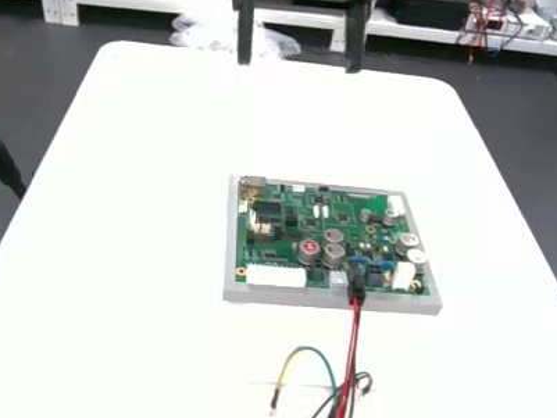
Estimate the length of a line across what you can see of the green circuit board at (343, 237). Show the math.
Actual size ≈ 18.2 cm
Opposite edges: (236, 229), (420, 243)
Size in the image = sqrt((420 - 236)^2 + (243 - 229)^2) = 185 px
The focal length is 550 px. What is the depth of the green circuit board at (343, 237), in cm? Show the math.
Depth = focal length * actual size / size in the image = 550 * 18.2 / 185 = 54.1 cm
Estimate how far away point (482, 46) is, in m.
2.913
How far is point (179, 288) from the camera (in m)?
0.665
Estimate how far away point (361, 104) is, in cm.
108.6
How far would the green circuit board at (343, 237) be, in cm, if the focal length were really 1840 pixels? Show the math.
Depth = focal length * actual size / size in the image = 1840 * 18.2 / 185 = 181.0 cm
